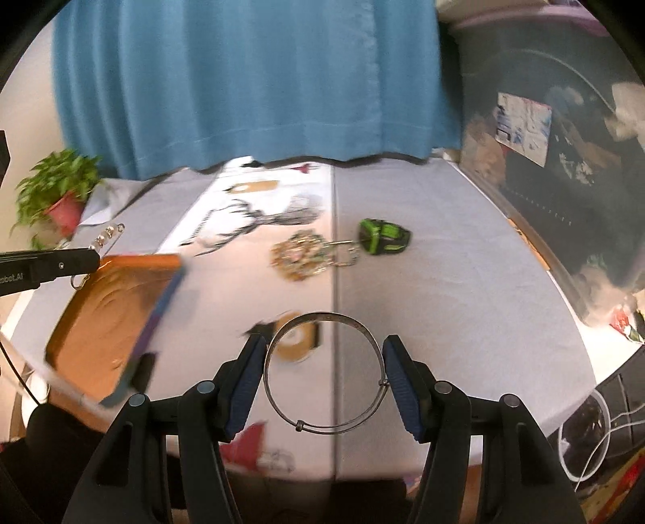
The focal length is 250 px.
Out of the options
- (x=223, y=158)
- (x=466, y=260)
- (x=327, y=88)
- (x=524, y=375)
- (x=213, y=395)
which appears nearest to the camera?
(x=213, y=395)

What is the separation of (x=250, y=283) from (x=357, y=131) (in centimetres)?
43.3

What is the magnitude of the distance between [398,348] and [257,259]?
0.281 m

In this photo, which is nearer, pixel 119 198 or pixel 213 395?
pixel 213 395

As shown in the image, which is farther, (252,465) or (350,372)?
(350,372)

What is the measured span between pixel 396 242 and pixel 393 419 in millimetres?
221

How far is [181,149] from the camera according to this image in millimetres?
612

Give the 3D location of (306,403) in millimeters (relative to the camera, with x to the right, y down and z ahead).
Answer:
(-15, 115, 198)

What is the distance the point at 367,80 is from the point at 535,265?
50.4 centimetres

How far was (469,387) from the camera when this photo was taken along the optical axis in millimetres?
191

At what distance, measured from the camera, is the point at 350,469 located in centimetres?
15.2

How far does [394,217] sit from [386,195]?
86 millimetres

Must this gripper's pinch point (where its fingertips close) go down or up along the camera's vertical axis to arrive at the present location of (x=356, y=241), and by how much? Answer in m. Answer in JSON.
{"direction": "up", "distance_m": 0.083}

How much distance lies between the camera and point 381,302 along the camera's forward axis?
27.6 cm

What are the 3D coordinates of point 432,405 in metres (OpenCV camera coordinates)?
(0.035, 0.042, 0.066)

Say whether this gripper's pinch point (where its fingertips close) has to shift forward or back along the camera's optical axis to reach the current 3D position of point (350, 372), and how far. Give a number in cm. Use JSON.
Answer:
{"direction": "forward", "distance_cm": 8.9}

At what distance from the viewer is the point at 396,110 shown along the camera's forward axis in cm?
49.9

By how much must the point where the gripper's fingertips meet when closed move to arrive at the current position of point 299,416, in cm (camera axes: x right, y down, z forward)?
(-2.1, 8.8, 6.0)

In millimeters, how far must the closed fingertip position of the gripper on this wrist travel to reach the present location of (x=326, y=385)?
104

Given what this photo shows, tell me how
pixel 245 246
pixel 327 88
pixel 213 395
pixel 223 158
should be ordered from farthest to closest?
pixel 223 158, pixel 327 88, pixel 245 246, pixel 213 395

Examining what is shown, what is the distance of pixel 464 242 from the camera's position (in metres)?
0.346

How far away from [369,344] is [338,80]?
1.735ft

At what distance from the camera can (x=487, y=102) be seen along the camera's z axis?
13.88 inches

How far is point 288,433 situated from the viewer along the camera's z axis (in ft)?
0.582

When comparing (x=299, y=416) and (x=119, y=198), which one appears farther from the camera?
(x=119, y=198)

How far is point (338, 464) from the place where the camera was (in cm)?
15.7

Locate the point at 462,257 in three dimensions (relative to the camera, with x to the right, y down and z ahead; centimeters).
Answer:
(20.3, -2.2, 32.2)
